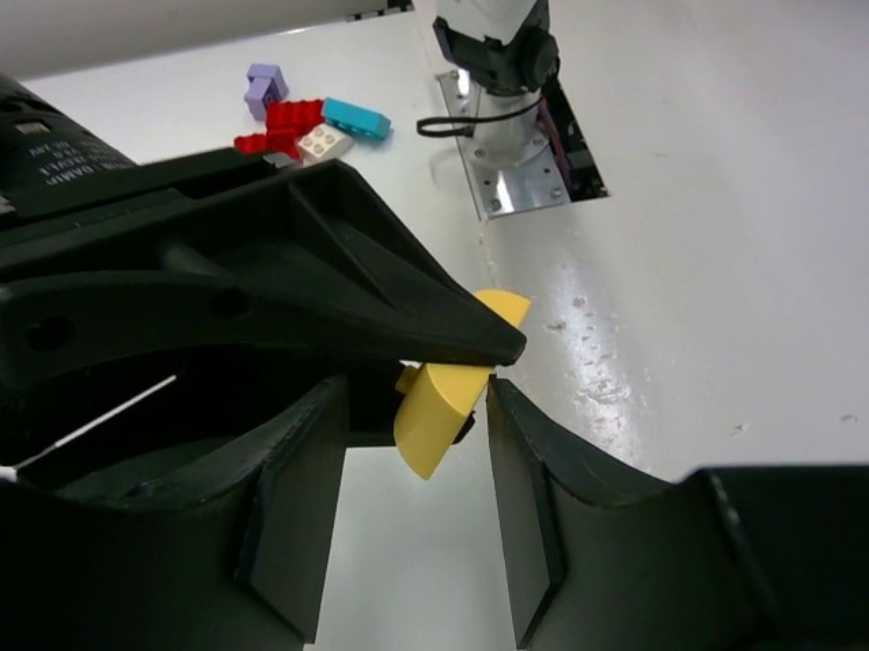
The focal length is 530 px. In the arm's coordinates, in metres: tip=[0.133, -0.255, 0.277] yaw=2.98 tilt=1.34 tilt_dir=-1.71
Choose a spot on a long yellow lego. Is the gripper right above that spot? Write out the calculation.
Long yellow lego: pixel (441, 392)
Where the gripper would land: (415, 392)
Gap right in the picture ≈ 0.009 m
Gap up in the picture ≈ -0.004 m
Picture right, in the arm's axes = (cos(yaw), sin(yaw)) = (cos(2.98), sin(2.98)) = (-0.987, 0.161)
Picture up, in the arm's axes = (-sin(yaw), cos(yaw)) = (-0.161, -0.987)
Move = gap right × picture right + gap up × picture up = 0.009 × (-0.987, 0.161) + (-0.004) × (-0.161, -0.987) = (-0.008, 0.005) m
New position = tip + move = (0.133, -0.255) + (-0.008, 0.005) = (0.125, -0.250) m
Length of the move = √((-0.008)² + 0.005²) = 0.009 m
Lined up (within 0.02 m)? 0.009 < 0.02, so yes
